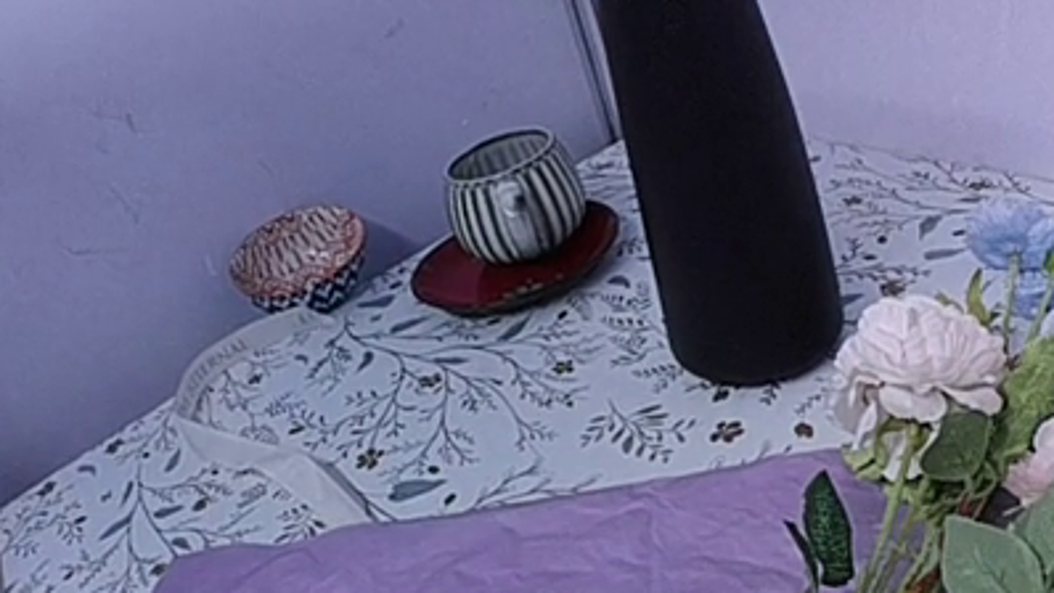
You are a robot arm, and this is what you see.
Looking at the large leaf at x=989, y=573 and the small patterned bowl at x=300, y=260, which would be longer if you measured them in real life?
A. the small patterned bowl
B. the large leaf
A.
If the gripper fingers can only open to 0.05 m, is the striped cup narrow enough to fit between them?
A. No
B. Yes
A.
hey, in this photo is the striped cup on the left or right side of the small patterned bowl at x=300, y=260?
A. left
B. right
B.
